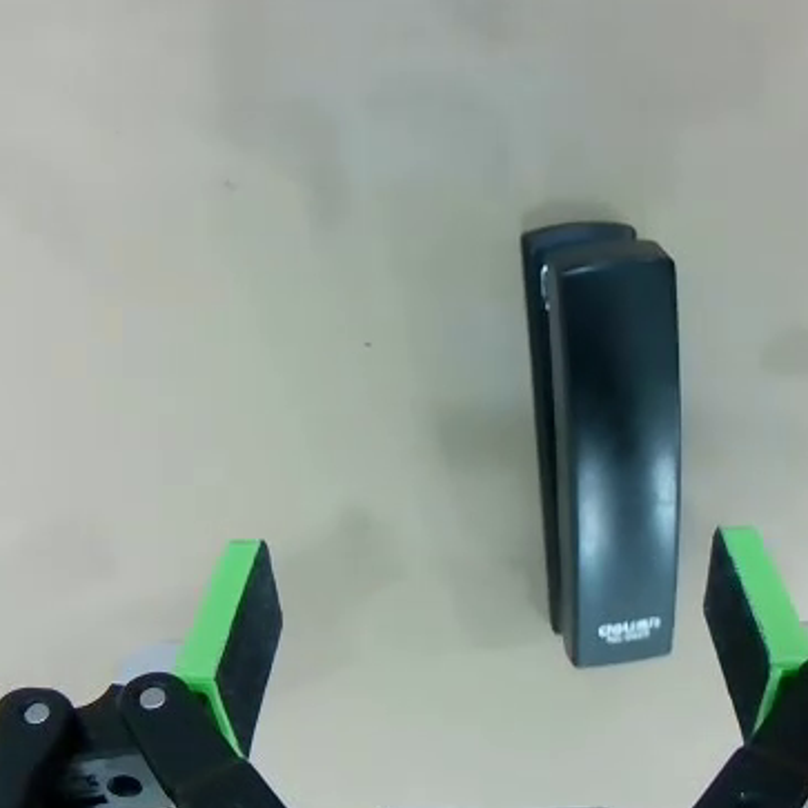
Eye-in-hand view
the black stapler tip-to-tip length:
11.8 centimeters
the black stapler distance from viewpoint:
17.3 centimeters
